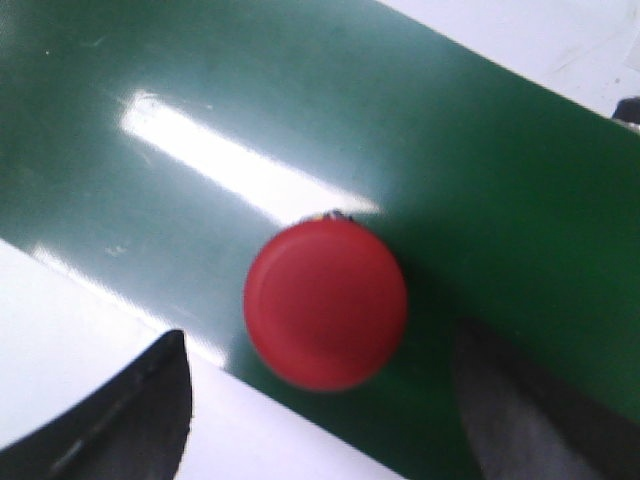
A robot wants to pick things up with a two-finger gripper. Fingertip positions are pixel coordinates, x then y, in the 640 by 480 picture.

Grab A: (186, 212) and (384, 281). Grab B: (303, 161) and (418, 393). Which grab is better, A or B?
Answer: B

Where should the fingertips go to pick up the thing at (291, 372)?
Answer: [[232, 249], [429, 331]]

